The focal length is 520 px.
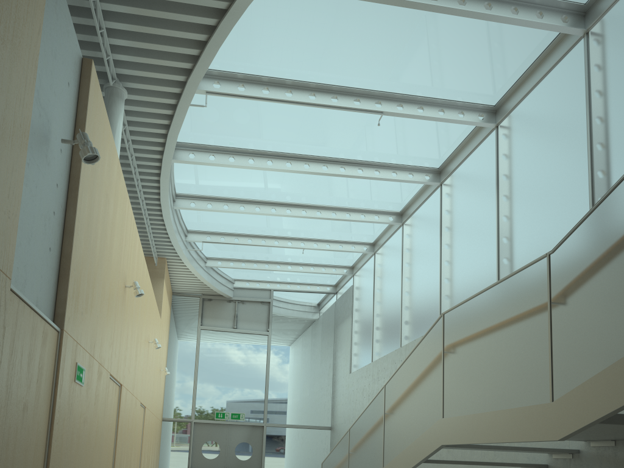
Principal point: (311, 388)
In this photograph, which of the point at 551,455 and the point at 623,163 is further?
the point at 551,455

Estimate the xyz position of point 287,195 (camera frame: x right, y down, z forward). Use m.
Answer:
(-0.45, -3.61, 9.65)

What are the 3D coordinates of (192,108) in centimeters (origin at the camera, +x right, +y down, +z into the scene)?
(-162, -380, 702)

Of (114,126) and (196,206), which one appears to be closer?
(114,126)

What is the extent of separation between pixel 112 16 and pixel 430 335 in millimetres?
4301

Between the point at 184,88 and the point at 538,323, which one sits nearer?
the point at 538,323

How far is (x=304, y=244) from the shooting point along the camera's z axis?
11.9 meters

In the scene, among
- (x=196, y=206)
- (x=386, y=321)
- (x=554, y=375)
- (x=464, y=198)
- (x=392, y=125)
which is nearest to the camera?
(x=554, y=375)

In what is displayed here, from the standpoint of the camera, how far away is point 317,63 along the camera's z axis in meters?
6.21

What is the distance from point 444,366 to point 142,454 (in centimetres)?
649

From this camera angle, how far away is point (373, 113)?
6822 millimetres

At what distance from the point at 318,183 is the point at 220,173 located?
1.72 meters

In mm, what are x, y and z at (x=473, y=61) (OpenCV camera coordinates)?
(1950, -3957, 6262)

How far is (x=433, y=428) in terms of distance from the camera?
4926 millimetres

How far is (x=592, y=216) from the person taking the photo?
10.1 ft

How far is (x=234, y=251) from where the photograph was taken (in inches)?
495

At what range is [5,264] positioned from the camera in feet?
8.08

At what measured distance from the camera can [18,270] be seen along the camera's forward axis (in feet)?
9.34

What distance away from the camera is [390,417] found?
240 inches

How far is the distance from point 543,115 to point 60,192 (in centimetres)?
558

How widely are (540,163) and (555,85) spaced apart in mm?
853

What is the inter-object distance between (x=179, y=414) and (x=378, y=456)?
8.86 metres

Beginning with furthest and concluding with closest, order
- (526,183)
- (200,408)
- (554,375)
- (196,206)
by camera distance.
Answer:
1. (200,408)
2. (196,206)
3. (526,183)
4. (554,375)
